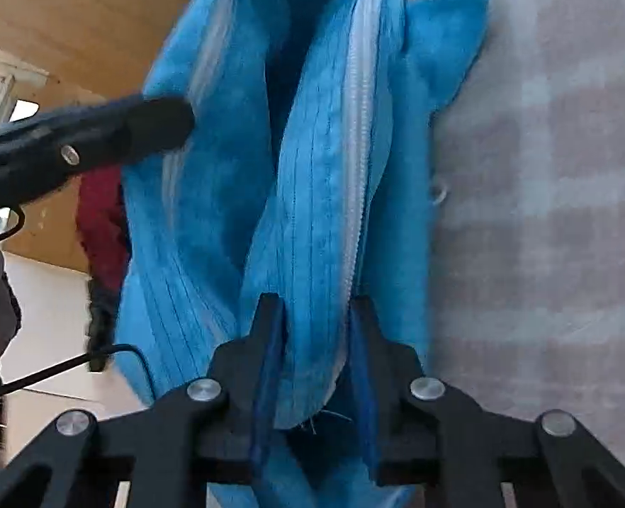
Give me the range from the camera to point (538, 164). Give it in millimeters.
About 137mm.
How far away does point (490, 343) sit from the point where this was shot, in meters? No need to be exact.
About 0.14m.
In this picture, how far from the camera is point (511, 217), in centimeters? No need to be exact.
About 14cm.
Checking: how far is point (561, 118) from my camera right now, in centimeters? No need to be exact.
About 13cm.
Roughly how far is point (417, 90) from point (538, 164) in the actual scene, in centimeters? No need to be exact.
About 6cm.
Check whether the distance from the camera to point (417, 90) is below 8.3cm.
No.
